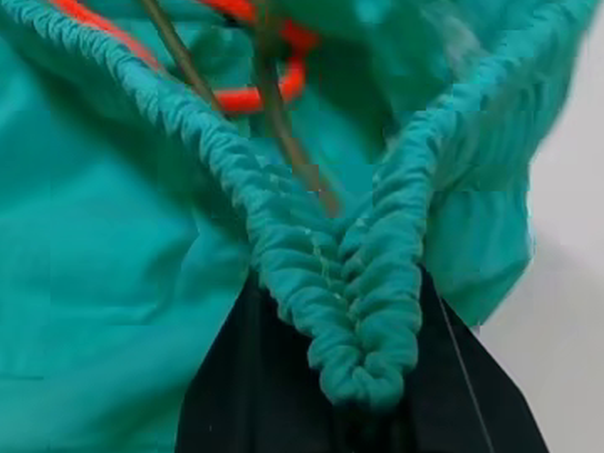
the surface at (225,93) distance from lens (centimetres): 14.6
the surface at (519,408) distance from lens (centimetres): 6.5
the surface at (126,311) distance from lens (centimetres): 11.8
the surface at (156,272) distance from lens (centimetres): 12.0
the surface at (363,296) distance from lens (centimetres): 7.0
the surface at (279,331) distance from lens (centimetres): 6.7
